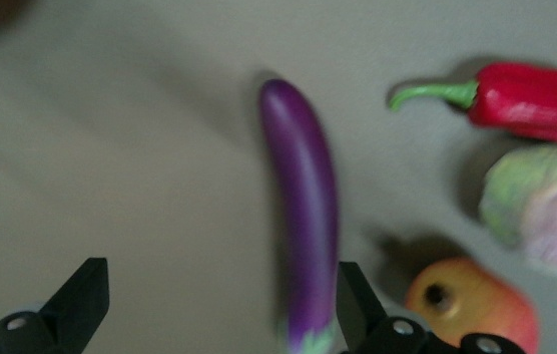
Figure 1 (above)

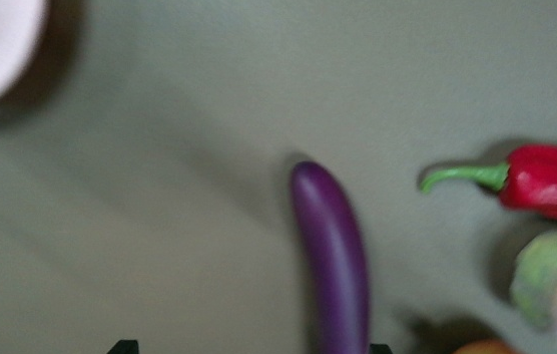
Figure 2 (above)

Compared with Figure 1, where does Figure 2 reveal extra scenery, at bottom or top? top
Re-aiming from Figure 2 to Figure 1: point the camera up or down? down
